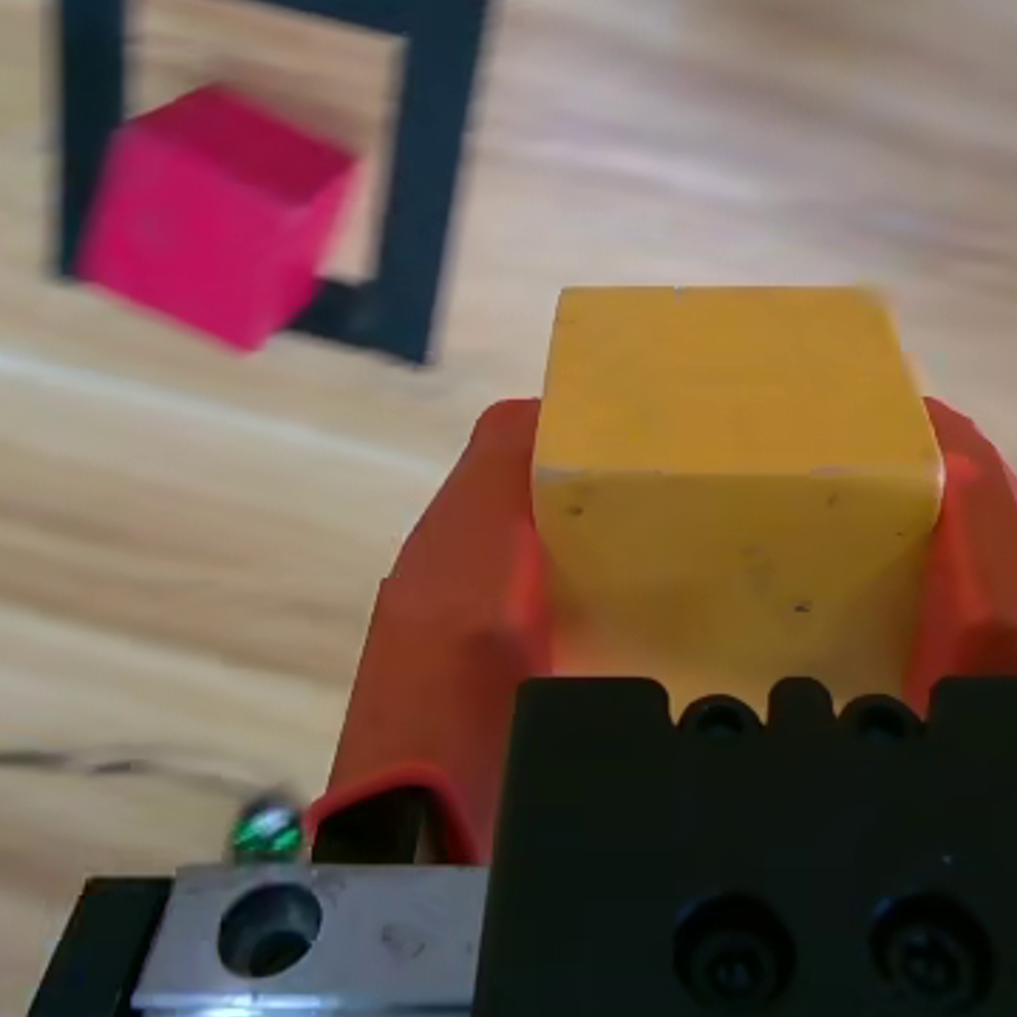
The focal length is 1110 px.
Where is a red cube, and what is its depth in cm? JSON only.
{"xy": [216, 202], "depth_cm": 23.1}
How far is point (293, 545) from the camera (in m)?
0.32
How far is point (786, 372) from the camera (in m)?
0.12
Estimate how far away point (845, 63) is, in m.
0.25
